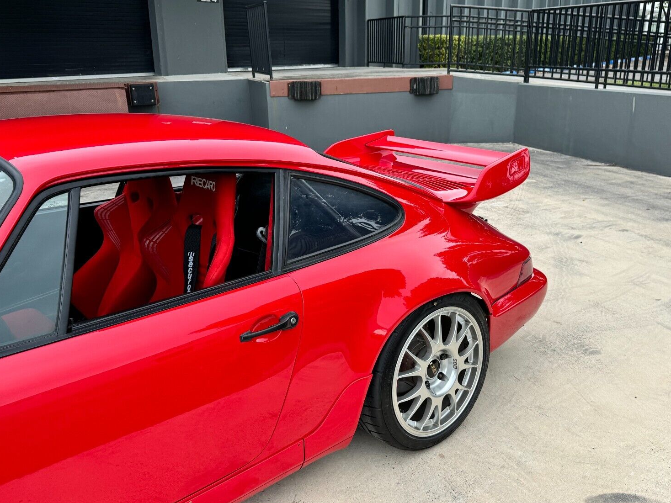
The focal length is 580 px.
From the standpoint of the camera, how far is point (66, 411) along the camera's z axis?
1.58m

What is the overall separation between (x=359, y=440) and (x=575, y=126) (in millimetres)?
7746

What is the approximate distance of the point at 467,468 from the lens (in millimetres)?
2576

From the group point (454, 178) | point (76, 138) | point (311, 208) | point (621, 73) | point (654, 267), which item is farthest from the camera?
point (621, 73)

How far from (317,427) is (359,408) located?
20cm

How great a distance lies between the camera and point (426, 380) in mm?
2585

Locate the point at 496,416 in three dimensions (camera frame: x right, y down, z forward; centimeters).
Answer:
(82, 84, 293)

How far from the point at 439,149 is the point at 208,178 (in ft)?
5.67

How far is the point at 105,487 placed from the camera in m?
1.69

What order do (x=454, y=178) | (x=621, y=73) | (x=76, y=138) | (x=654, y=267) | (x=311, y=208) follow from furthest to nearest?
(x=621, y=73), (x=654, y=267), (x=454, y=178), (x=311, y=208), (x=76, y=138)

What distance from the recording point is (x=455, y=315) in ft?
8.60

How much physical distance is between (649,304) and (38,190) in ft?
13.0

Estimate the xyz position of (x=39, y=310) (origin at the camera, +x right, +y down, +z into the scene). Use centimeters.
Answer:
(-84, 17, 165)

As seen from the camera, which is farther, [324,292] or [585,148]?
[585,148]

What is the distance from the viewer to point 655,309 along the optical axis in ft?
13.2

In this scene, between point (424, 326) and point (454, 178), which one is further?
point (454, 178)

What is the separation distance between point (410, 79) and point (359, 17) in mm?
5660

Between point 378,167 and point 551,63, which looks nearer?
point 378,167

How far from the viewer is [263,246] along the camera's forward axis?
2.39 metres

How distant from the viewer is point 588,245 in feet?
17.4

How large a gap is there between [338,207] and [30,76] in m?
10.9

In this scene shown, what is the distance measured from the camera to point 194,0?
11372 millimetres

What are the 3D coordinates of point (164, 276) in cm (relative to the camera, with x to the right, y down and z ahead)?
(-72, 10, 246)
